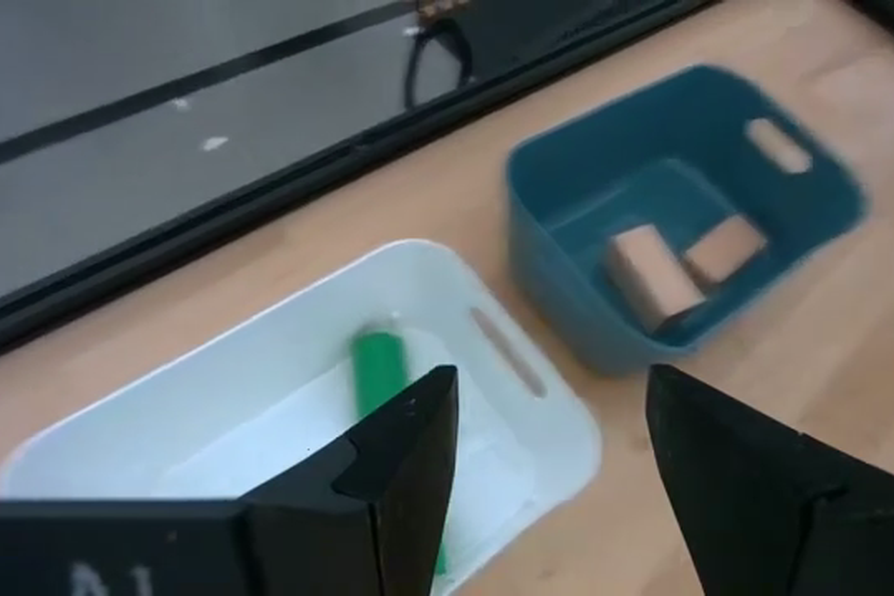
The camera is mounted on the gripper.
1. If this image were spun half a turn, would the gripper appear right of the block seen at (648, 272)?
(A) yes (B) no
(A)
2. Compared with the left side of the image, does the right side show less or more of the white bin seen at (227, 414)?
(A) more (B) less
(B)
